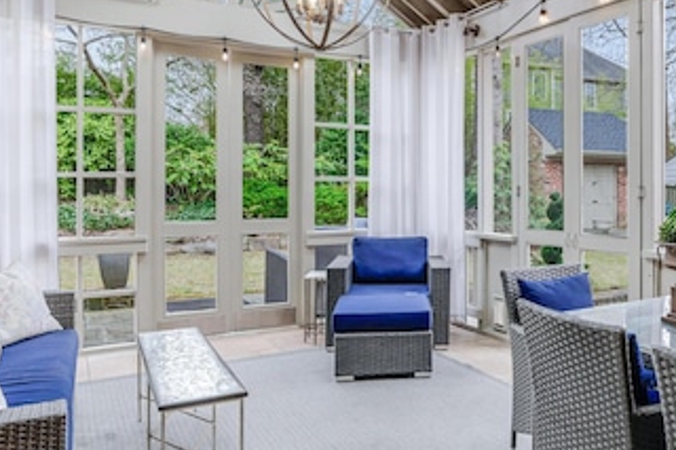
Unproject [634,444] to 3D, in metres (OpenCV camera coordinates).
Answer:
(0.88, 0.66, 1.81)

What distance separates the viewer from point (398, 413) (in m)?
3.67

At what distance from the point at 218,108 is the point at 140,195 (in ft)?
3.08

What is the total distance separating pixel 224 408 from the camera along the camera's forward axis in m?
3.95

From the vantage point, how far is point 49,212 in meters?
4.81

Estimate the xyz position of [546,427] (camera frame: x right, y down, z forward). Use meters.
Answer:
(0.73, 0.70, 2.16)

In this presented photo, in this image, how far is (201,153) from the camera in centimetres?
558

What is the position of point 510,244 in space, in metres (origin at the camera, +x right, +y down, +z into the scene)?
(1.49, 0.16, 5.32)

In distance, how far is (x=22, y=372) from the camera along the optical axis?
3.03m

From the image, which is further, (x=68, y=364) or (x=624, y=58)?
(x=624, y=58)

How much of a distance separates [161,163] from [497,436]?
347 cm

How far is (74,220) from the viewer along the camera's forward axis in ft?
17.3

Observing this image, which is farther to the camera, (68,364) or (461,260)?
(461,260)

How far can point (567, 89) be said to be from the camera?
4618 mm

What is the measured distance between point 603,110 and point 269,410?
297 cm

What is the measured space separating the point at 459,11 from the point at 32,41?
10.9ft

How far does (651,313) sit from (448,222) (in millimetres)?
3261

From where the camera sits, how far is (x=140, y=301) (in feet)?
18.0

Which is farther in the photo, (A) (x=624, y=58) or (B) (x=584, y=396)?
(A) (x=624, y=58)

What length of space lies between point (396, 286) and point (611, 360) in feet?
10.6

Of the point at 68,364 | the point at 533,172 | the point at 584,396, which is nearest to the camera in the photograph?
the point at 584,396

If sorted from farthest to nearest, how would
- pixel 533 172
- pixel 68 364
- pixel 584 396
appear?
1. pixel 533 172
2. pixel 68 364
3. pixel 584 396

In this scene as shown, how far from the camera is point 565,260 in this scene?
4.72 m
